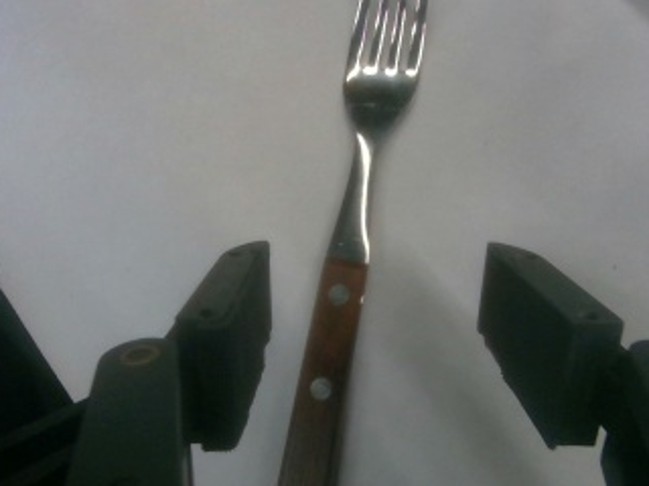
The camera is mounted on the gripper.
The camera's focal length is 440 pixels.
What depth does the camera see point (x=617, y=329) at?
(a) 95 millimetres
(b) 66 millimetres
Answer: b
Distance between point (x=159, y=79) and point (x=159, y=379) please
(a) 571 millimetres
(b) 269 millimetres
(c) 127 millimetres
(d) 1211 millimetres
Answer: c
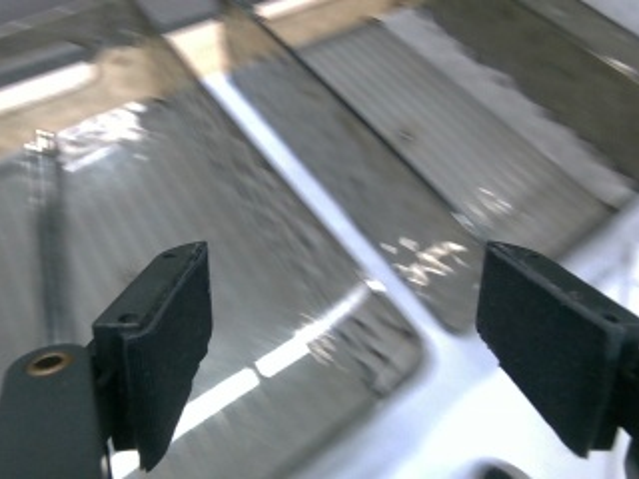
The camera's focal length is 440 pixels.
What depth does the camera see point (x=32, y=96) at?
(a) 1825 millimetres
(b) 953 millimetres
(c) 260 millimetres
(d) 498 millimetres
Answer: c
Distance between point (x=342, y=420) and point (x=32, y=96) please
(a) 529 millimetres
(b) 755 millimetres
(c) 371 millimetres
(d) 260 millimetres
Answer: d
